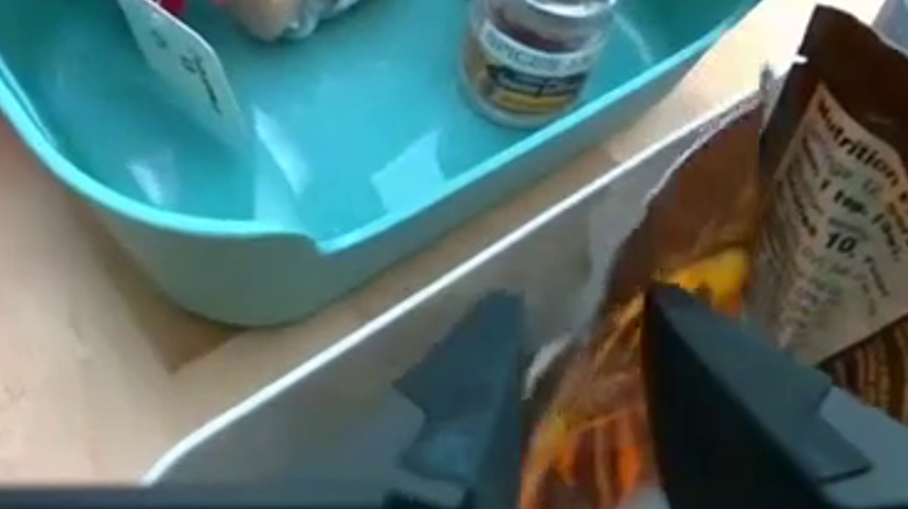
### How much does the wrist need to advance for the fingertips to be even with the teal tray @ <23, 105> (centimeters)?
4.2 cm from the fingertips.

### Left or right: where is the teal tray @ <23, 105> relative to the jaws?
Looks like left.

